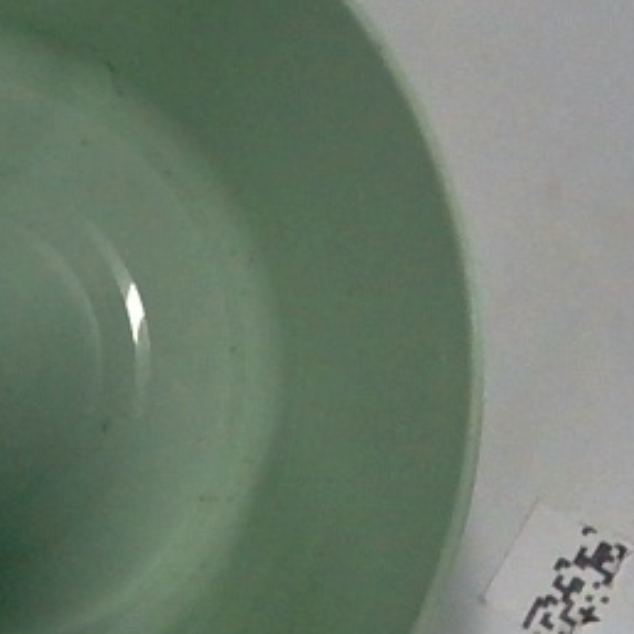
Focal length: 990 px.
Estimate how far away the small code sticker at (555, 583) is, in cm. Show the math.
Actual size ≈ 1.8 cm
Edge pixels: (531, 632), (585, 524)
Apparent size = √((585 − 531)² + (632 − 524)²) = 121 px
Distance = focal length × actual size ÷ apparent size = 990 × 1.8 ÷ 121 = 14.7 cm
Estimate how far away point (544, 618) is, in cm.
14.6
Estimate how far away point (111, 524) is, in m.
0.135
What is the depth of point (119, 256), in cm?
13.8
